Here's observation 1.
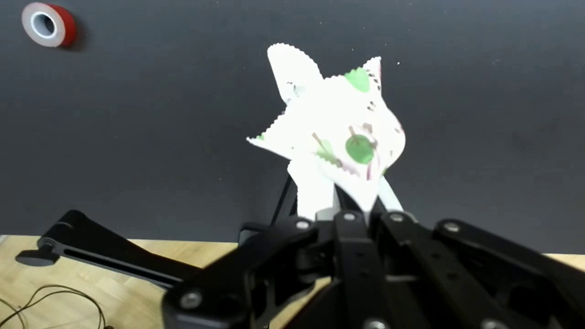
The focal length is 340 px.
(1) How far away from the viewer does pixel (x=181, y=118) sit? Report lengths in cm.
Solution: 50.3
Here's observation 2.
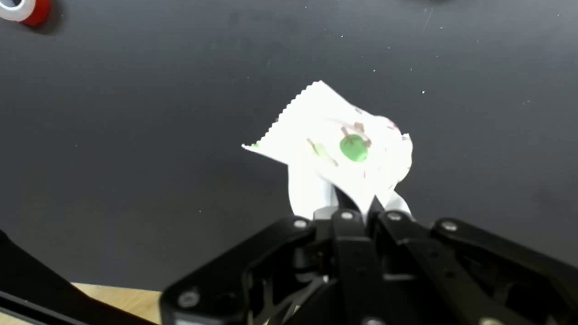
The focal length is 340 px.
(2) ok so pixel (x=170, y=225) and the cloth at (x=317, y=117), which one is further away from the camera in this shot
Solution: pixel (x=170, y=225)
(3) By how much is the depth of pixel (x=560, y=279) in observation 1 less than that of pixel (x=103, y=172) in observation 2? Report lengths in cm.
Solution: 33.0
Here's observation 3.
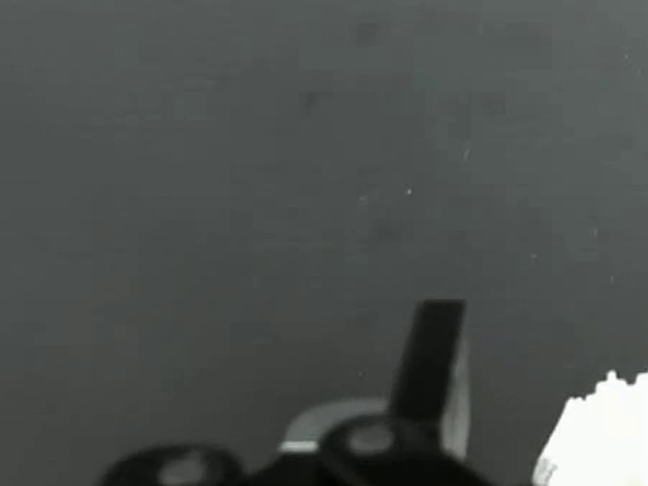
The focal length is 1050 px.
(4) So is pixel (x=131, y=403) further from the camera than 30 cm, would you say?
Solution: yes
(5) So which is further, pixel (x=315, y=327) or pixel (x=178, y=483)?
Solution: pixel (x=315, y=327)
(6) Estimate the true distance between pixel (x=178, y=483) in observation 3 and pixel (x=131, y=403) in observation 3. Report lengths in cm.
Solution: 37.3
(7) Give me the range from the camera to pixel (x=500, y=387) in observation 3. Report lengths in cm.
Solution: 45.9
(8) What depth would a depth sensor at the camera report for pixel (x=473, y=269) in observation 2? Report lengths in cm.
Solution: 11.3
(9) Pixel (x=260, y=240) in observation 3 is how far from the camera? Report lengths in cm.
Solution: 45.2
